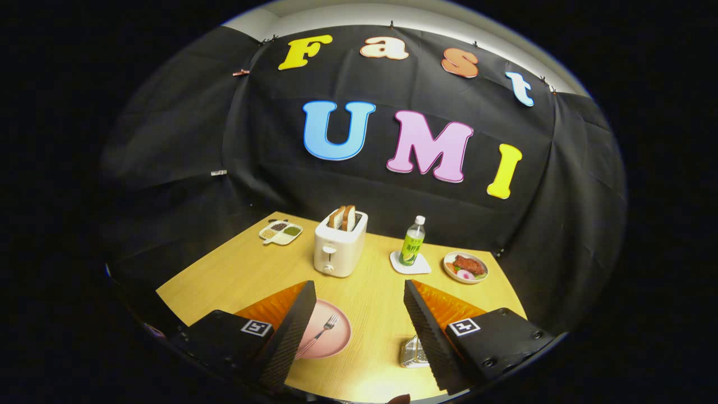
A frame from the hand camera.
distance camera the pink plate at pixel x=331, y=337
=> 30.6 cm
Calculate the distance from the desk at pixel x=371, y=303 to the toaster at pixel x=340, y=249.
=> 19.3 cm
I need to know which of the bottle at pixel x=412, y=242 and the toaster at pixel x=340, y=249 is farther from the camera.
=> The bottle
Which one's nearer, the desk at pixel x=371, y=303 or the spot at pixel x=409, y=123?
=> The desk at pixel x=371, y=303
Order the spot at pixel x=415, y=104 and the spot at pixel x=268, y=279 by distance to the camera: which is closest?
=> The spot at pixel x=268, y=279
